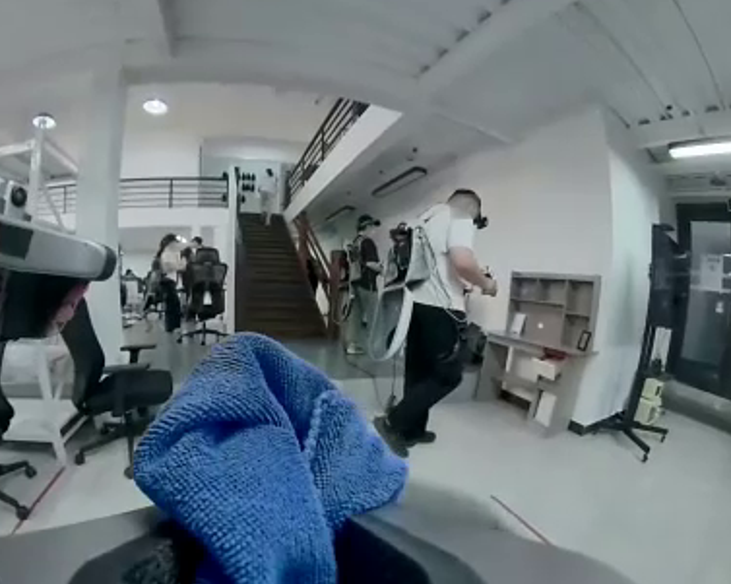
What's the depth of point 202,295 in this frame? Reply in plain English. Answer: Depth: 3.32m.
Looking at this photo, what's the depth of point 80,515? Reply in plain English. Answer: Somewhere near 0.68m.
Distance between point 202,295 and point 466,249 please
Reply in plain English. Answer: About 3.04m, straight-line.
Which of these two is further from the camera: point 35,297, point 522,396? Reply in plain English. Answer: It would be point 522,396.
